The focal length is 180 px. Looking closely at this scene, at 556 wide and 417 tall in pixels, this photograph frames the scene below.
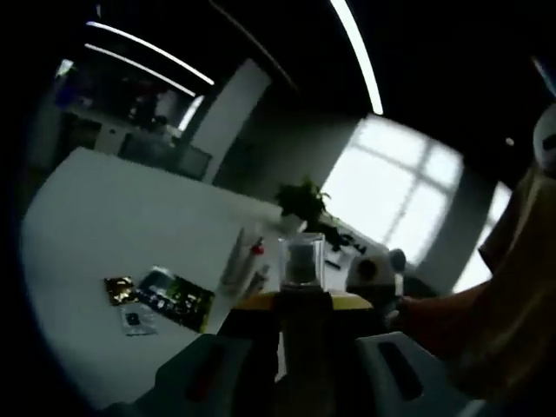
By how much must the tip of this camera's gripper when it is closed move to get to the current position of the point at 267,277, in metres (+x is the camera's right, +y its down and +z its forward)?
(-0.062, 0.093, 0.271)

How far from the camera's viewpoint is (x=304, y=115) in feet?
9.568

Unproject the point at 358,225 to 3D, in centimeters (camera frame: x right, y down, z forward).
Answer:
(84.2, 15.5, 239.3)

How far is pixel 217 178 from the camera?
348.8cm

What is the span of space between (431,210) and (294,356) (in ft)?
8.475

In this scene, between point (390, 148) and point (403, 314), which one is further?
point (390, 148)

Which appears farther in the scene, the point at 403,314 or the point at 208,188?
the point at 208,188

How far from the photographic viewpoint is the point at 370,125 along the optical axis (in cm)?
243.6

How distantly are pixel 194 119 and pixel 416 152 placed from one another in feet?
11.040

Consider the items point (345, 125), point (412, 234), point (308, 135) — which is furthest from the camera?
point (308, 135)

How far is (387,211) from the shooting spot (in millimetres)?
2241

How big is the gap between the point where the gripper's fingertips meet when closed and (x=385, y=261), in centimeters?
15.5

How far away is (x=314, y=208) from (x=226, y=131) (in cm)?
226.1

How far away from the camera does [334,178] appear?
102.67 inches

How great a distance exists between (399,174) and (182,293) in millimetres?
2617

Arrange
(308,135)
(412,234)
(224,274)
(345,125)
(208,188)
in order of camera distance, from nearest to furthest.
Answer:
(224,274) < (208,188) < (412,234) < (345,125) < (308,135)

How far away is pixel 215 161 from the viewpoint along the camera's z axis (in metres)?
2.759

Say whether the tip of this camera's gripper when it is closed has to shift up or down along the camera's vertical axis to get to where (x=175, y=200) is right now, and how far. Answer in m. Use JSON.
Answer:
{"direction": "up", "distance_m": 0.110}

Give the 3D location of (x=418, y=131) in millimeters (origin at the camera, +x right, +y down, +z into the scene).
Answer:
(1819, -1224, 2102)

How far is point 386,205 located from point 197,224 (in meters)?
2.270

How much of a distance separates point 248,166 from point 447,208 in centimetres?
330.8

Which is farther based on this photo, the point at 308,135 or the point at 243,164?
the point at 243,164

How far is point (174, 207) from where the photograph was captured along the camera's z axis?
0.620 meters

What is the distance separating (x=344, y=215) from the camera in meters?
2.489

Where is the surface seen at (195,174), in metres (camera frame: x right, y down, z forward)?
(-1.146, -0.451, 1.839)

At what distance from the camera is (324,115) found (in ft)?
9.076

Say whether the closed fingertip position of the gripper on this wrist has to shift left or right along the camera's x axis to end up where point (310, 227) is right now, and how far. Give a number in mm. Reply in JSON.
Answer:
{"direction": "right", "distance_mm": 99}
